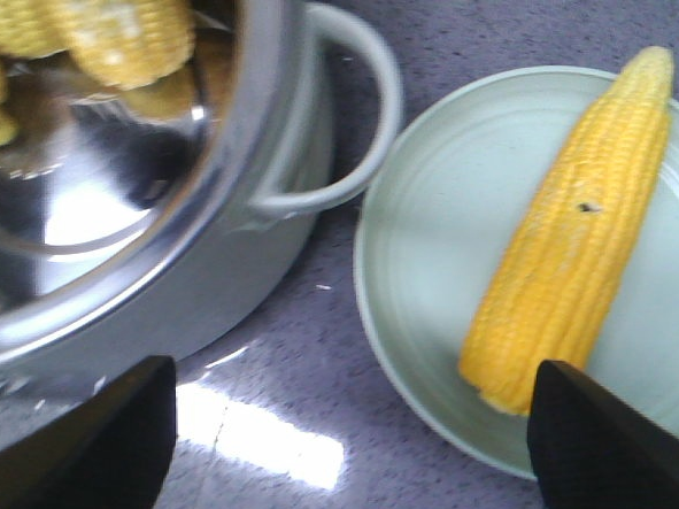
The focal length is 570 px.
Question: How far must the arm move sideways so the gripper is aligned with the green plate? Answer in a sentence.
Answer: The lateral offset of the green plate from the gripper fingertips is 4.7 cm right.

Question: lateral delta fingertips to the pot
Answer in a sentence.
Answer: Taken left-right from the claw, the pot is located 5.8 cm left.

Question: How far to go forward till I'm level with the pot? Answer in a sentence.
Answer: The forward offset of the pot from the gripper's fingertips along the tool axis is 5.7 cm.

